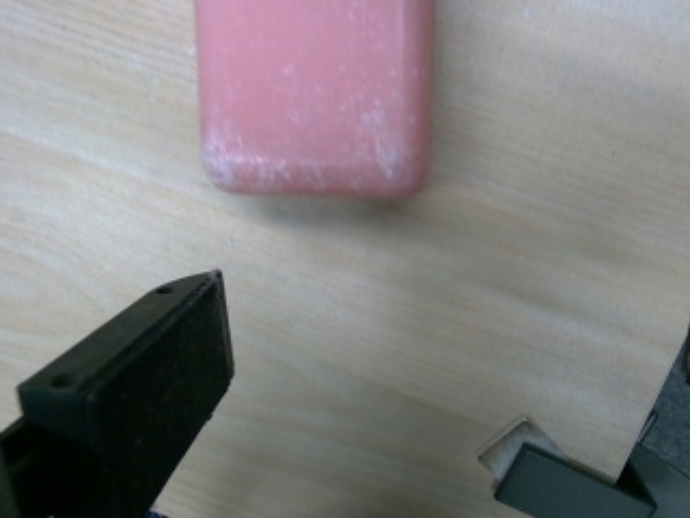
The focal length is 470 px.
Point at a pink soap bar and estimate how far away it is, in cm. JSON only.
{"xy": [315, 65], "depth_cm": 10.1}
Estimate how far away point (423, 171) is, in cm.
10.9
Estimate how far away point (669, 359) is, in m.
0.140
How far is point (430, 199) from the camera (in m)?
0.135
